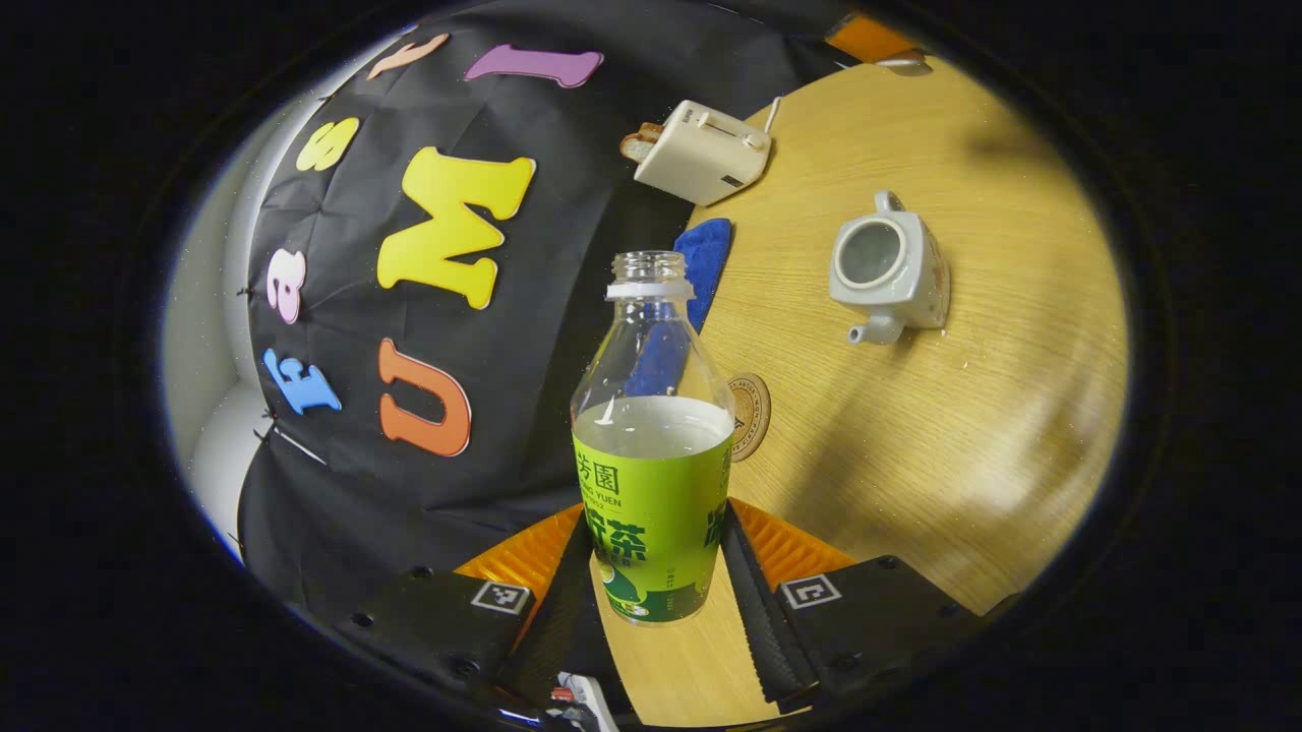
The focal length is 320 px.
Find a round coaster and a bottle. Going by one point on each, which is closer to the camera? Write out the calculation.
Round coaster: at (748, 387), depth ≈ 29.3 cm
Bottle: at (653, 410), depth ≈ 9.4 cm
Depths: 9.4 < 29.3
Closer to the camera: bottle
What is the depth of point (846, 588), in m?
0.055
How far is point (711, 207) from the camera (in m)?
0.489
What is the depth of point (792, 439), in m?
0.230
